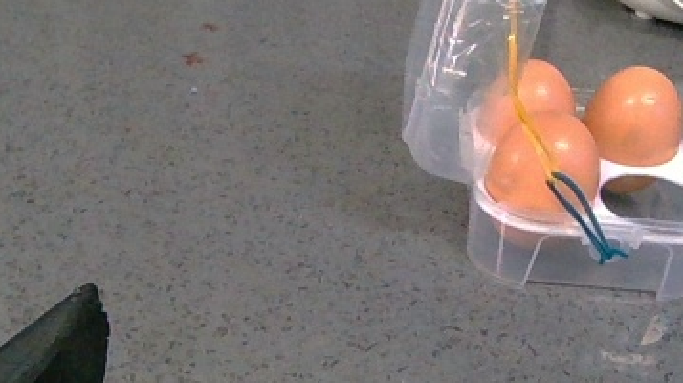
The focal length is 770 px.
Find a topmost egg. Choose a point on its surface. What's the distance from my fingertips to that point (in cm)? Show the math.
Where the fingertips would meet: at (415, 314), depth ≈ 10.2 cm
Topmost egg: at (632, 117), depth ≈ 30.9 cm
Forward = object depth − fingertip depth = 30.9 − 10.2 = 20.7 cm
Right of the fingertips ≈ 10.6 cm
Down from the fingertips ≈ -3.6 cm
Distance = √(forward² + right² + down²) = √(20.7² + 10.6² + (-3.6)²) = 23.5 cm
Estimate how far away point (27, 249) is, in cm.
30.2
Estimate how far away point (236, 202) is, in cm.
33.5
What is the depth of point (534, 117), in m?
0.29
